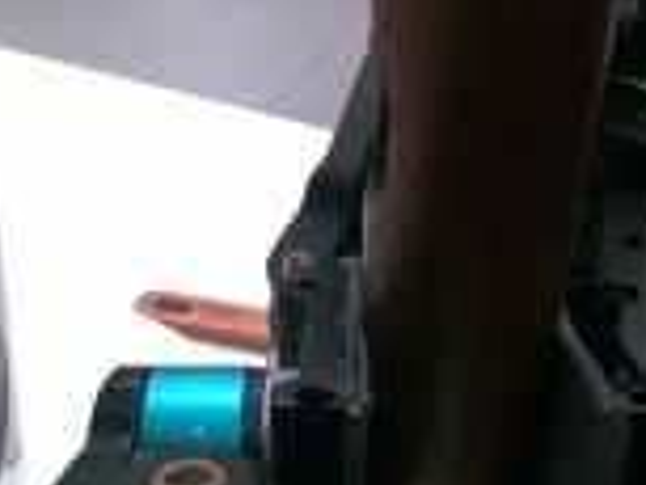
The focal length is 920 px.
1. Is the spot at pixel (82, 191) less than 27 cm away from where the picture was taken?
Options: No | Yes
No
